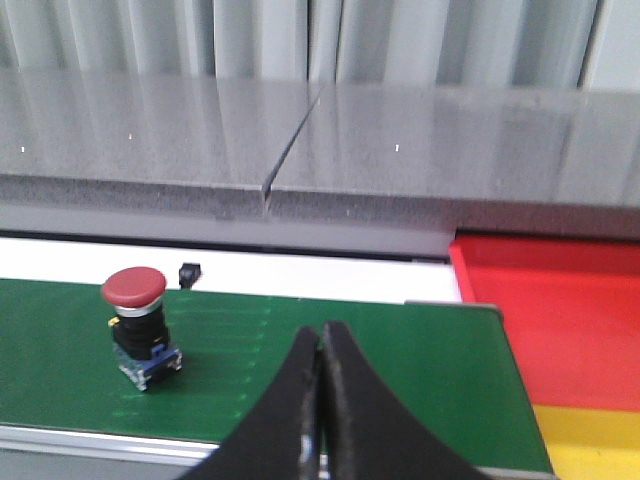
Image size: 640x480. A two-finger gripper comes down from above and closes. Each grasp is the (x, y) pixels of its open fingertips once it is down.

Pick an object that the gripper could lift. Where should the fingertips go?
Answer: [[91, 334], [189, 310]]

